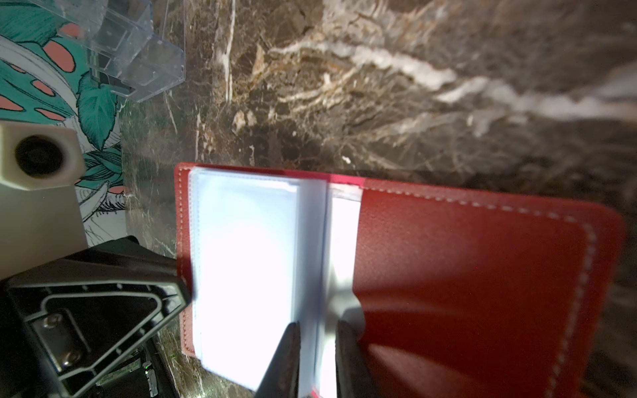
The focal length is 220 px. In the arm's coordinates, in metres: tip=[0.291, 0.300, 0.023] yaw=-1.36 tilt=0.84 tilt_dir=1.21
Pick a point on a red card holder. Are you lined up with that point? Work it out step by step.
Red card holder: at (483, 272)
Spot straight below the gripper: (323, 327)
Error right in the image ≈ 0.056 m
Error up in the image ≈ 0.035 m
Image right, in the arm's axes = (cos(yaw), sin(yaw)) = (cos(-1.36), sin(-1.36)) = (0.209, -0.978)
Image up, in the arm's axes = (-sin(yaw), cos(yaw)) = (0.978, 0.209)
Move = error right · image right + error up · image up = 0.056 · (0.209, -0.978) + 0.035 · (0.978, 0.209) = (0.046, -0.047) m
Target = tip + move = (0.291, 0.300) + (0.046, -0.047) = (0.337, 0.253) m
Length of the move = √(0.046² + (-0.047)²) = 0.066 m
Lined up (within 0.02 m)? 0.066 ≥ 0.02, so no
